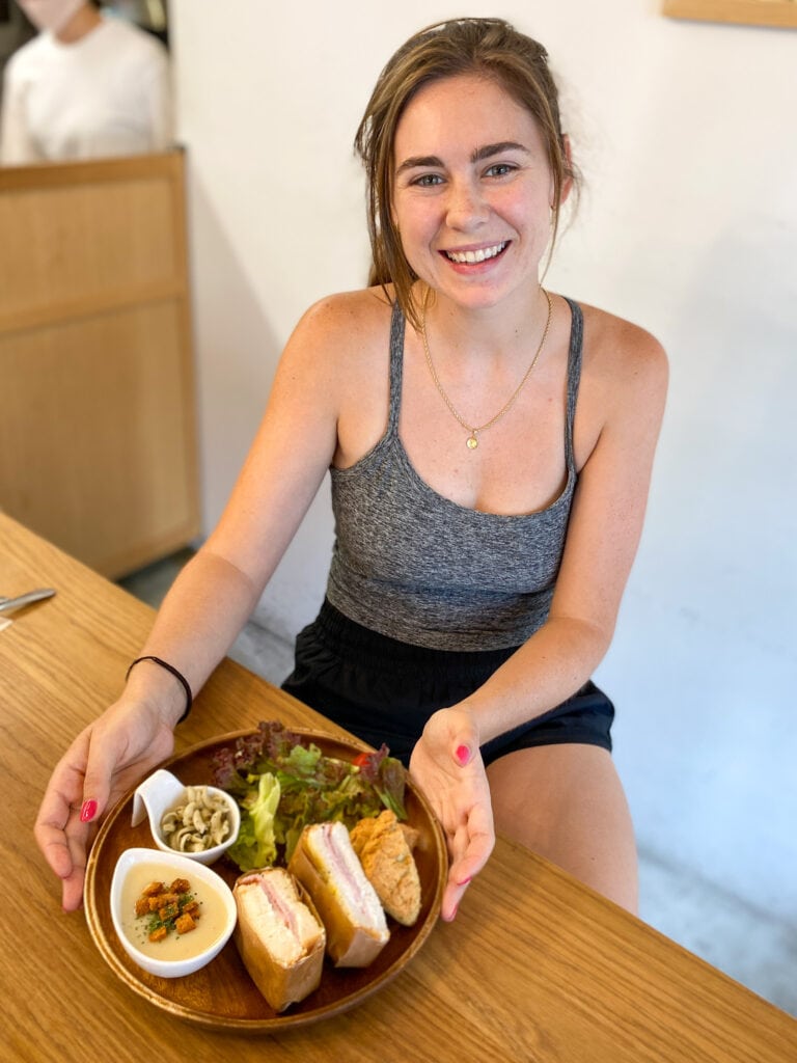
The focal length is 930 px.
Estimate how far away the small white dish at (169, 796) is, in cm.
87.0
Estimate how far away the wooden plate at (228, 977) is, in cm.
76.6
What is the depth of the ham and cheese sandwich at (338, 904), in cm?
79.1
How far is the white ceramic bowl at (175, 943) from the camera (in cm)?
78.8
